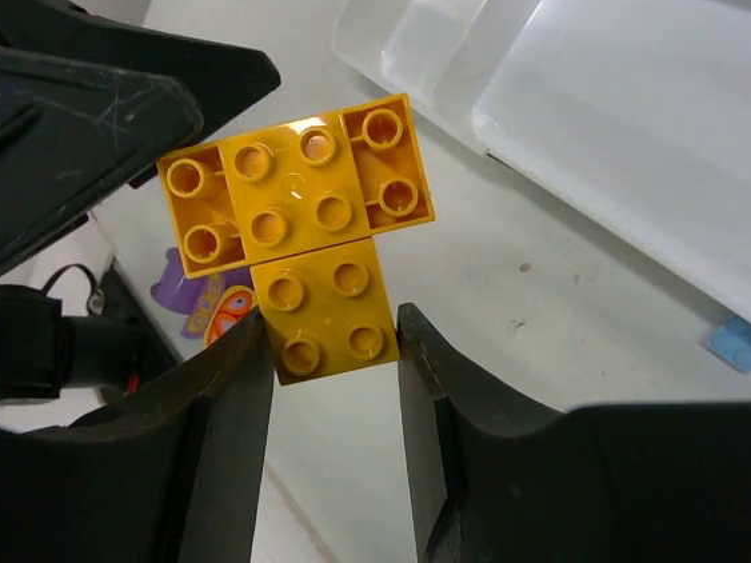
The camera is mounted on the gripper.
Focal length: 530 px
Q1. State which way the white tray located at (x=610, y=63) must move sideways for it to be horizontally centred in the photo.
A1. left

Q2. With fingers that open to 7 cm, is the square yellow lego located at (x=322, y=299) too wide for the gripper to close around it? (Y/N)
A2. N

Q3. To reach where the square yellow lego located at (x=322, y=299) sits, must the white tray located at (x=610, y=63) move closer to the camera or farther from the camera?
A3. closer

